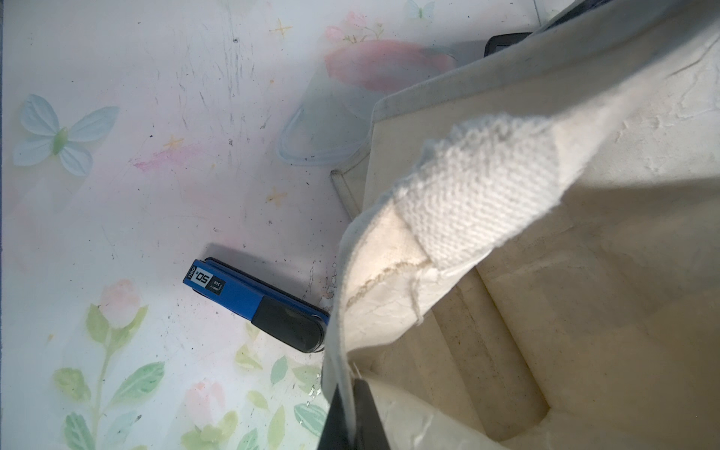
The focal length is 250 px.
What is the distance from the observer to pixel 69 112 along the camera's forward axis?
294mm

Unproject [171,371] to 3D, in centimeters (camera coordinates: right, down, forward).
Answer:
(-18.1, 12.3, 25.3)

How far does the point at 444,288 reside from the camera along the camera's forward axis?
9.4 centimetres

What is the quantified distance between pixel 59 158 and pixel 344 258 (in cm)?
39.8

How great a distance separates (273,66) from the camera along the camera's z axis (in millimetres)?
315

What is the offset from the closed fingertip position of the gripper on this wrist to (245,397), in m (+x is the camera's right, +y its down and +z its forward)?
(-0.106, 0.095, 0.157)

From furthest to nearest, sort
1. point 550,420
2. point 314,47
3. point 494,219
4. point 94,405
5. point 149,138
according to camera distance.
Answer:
1. point 314,47
2. point 149,138
3. point 94,405
4. point 550,420
5. point 494,219

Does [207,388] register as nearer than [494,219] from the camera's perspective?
No

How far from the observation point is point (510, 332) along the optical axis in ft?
0.779

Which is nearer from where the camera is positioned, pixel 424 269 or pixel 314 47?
pixel 424 269

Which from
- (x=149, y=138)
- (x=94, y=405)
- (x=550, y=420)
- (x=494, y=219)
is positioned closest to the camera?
(x=494, y=219)

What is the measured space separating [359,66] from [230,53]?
0.162 metres

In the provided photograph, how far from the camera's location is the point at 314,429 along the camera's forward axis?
24.8 cm

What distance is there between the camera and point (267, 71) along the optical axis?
314mm

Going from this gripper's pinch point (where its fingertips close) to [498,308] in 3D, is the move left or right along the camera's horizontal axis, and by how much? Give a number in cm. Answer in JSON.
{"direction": "right", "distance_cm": 14.4}

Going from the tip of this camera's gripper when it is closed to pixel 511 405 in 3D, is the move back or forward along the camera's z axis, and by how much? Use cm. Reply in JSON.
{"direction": "forward", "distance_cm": 12.9}

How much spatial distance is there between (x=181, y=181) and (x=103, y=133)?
109 mm

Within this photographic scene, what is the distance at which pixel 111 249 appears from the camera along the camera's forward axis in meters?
0.272

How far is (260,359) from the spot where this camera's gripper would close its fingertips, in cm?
19.9

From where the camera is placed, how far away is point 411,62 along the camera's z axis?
335 millimetres

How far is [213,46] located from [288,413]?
406 mm

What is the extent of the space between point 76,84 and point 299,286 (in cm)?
34.9

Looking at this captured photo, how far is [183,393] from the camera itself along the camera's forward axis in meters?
0.250

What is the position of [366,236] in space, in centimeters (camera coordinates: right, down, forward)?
(0.4, -0.1, 6.8)

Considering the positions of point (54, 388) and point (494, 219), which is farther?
point (54, 388)

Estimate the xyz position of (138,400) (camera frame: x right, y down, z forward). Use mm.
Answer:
(-209, 146, 246)

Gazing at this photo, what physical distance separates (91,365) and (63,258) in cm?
11.1
